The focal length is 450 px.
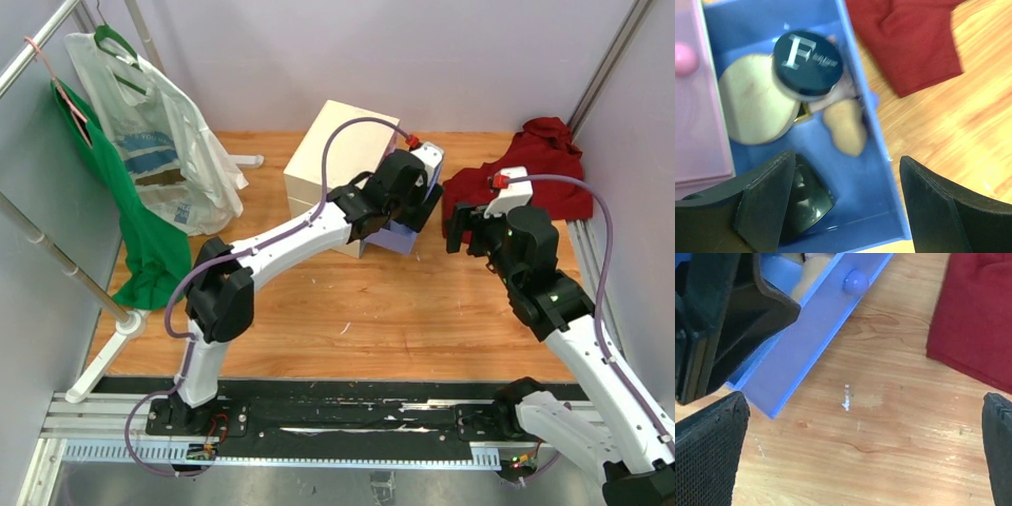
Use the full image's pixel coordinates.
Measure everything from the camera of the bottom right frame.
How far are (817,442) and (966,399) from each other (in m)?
0.140

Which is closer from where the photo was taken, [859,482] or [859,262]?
[859,262]

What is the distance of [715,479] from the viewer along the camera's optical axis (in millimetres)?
124

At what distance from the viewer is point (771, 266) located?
14.54 inches

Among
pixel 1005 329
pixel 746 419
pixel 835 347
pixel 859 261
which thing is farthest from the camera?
pixel 835 347

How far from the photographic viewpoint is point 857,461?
0.397 meters

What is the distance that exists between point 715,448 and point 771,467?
0.948 ft

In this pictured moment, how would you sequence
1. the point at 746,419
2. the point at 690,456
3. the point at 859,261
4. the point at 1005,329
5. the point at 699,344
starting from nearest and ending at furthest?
the point at 690,456, the point at 746,419, the point at 699,344, the point at 859,261, the point at 1005,329

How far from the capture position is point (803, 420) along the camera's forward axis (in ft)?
1.362

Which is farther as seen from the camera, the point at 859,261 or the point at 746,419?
the point at 859,261

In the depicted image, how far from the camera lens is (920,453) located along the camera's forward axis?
39.2cm

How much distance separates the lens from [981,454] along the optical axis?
1.262 ft

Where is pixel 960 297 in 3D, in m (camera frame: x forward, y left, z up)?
(0.404, -0.109, 0.077)

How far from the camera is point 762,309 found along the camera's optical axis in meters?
0.214

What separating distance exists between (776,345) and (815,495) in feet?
0.544

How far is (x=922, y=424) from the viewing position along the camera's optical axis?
1.310 feet

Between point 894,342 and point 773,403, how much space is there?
15.2cm

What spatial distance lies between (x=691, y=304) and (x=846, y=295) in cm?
17.1

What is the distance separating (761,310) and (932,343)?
23.2 centimetres

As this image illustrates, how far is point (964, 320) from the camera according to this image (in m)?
0.404

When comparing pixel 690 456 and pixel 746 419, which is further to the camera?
pixel 746 419

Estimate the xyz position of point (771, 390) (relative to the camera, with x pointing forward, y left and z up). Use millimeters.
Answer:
(308, 47, -7)

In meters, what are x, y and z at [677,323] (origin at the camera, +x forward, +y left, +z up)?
(0.174, 0.062, 0.022)
